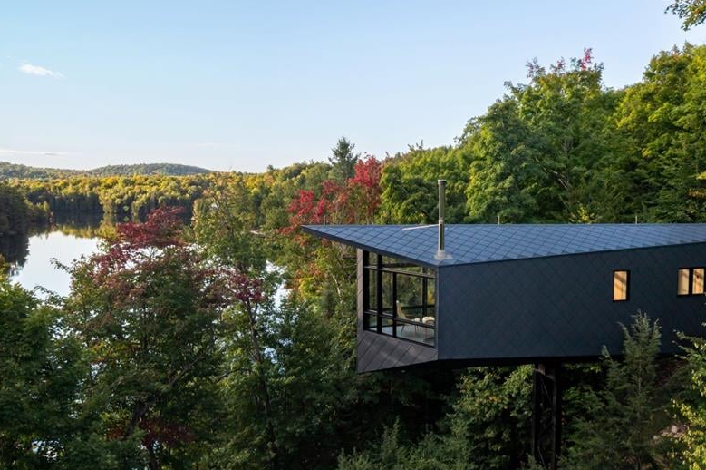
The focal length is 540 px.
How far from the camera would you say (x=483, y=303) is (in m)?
9.83

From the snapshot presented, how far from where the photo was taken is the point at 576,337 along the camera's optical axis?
10520 millimetres

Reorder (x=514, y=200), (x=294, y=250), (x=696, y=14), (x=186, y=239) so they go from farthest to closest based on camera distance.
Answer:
(x=294, y=250) > (x=514, y=200) > (x=186, y=239) > (x=696, y=14)

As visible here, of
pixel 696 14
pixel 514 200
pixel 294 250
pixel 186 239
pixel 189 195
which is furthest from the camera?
pixel 189 195

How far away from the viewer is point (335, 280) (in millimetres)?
23659

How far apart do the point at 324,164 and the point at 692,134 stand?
154ft

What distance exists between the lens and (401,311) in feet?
42.0

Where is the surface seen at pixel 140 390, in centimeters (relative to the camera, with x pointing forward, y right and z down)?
(1239, -497, 363)

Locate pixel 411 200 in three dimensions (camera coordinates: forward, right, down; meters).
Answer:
(26.45, 2.84, -1.65)

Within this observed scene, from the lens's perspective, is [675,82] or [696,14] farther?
[675,82]

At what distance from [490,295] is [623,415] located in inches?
147

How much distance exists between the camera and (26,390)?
9.18m

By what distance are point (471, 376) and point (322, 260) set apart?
12.0 m

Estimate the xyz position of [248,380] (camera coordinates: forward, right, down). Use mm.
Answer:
(14464, -2834, 3958)

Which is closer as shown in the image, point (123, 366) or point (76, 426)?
point (76, 426)

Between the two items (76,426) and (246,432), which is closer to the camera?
(76,426)

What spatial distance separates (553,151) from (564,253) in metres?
13.6

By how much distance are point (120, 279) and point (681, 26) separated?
1480 cm

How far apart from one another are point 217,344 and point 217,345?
0.04 metres

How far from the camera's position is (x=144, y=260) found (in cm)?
1334

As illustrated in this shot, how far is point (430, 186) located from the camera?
2731 cm

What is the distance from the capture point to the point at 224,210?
56.2ft

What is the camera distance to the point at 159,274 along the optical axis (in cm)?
1320
